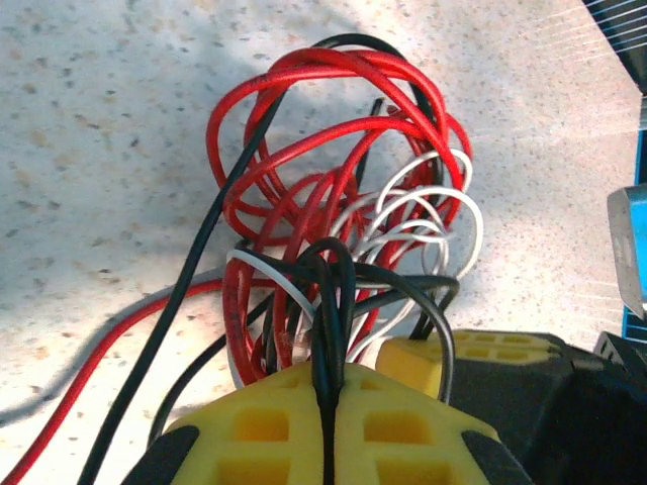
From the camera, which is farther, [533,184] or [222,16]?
[533,184]

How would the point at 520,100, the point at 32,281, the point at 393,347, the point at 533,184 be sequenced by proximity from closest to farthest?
the point at 32,281 → the point at 393,347 → the point at 520,100 → the point at 533,184

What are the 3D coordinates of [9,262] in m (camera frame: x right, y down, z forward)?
(-0.078, 0.005, 0.096)

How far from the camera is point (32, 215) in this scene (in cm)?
9.9

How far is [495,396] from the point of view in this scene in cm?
12.4

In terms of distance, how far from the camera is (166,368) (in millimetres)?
123

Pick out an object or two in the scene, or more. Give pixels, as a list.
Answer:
- black strand [330, 332]

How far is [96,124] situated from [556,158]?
0.345 meters

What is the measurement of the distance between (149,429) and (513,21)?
1.029 ft

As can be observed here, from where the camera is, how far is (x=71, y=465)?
107 mm

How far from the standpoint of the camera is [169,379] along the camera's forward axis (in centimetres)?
12.4

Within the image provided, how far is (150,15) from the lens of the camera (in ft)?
0.375

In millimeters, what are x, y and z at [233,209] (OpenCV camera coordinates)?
(-28, -10, 123)

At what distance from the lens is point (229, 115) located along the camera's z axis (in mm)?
133

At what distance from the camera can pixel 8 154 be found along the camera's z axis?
0.312 ft

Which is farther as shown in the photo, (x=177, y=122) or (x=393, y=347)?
(x=393, y=347)

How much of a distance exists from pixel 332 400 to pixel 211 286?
7.0 cm

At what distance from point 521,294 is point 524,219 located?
0.186 ft
